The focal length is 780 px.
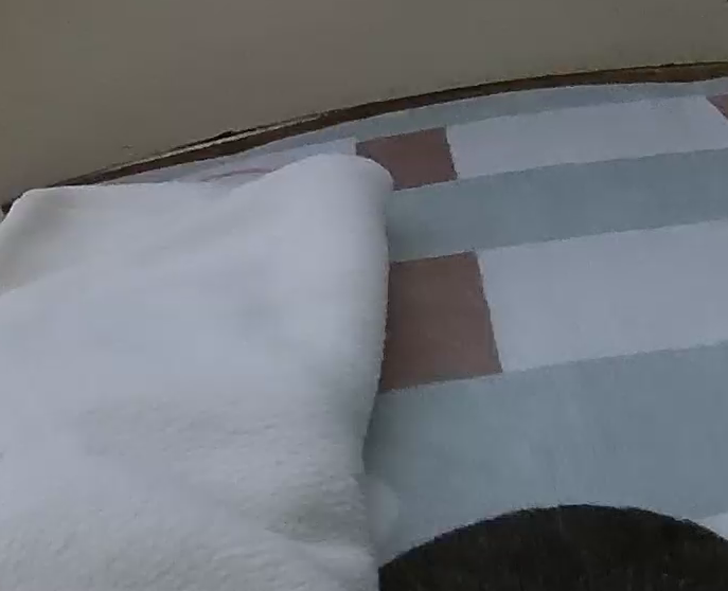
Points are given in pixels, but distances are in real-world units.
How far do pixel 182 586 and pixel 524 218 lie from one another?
8.26 inches

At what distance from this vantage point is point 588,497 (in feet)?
0.591

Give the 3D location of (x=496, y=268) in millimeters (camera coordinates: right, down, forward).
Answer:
(46, -10, 271)

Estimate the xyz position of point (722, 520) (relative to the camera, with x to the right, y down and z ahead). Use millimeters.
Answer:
(85, 50, 166)

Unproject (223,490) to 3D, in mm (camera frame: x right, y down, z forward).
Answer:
(-27, 37, 145)

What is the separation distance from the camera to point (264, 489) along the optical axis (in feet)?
0.476

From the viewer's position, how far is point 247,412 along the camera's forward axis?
163mm

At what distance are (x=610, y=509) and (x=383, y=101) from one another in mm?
309

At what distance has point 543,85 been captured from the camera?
1.392ft

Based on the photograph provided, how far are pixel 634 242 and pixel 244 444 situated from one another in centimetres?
17.3

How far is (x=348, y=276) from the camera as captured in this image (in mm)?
213

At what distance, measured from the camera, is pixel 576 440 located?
197 mm

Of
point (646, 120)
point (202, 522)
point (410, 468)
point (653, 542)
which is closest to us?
point (202, 522)

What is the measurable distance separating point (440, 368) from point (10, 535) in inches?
5.29

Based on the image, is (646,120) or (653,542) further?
(646,120)

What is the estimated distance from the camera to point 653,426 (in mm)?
195

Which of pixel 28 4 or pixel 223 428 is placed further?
pixel 28 4

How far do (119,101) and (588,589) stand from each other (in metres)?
0.375

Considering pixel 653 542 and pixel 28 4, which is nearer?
pixel 653 542

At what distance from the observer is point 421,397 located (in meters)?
0.222

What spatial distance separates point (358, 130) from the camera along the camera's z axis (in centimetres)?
40.7

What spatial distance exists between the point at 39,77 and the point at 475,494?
361 mm

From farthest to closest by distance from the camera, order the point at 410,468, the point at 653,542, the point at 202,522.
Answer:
the point at 410,468 → the point at 653,542 → the point at 202,522
